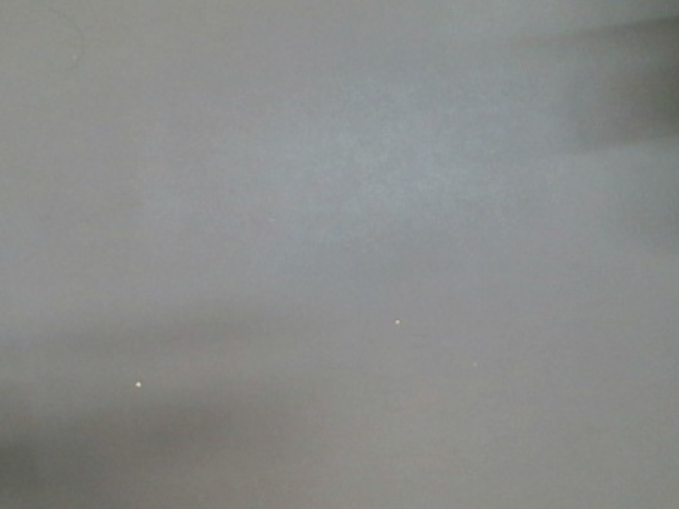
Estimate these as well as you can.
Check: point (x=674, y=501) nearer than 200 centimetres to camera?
yep
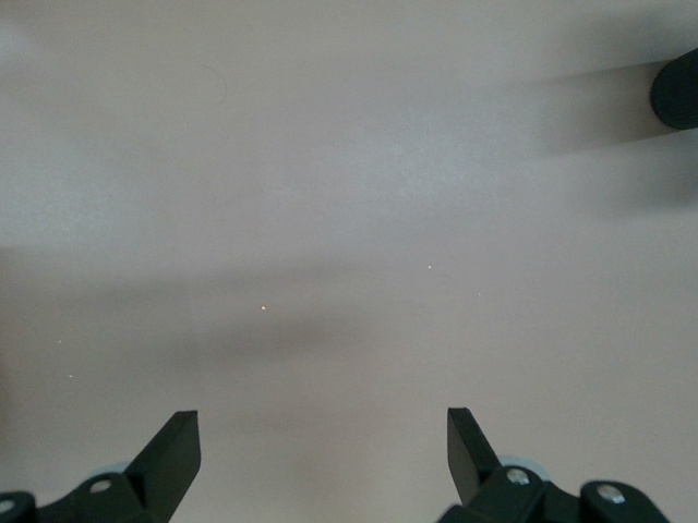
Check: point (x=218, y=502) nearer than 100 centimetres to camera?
yep
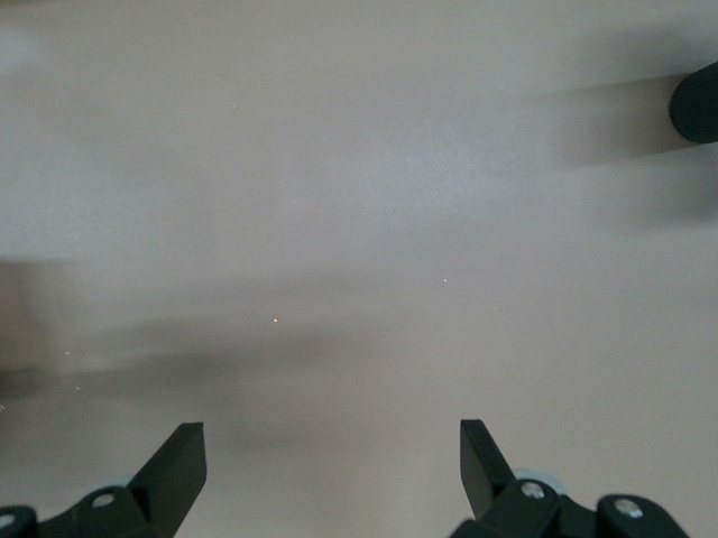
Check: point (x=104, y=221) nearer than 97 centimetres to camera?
yep
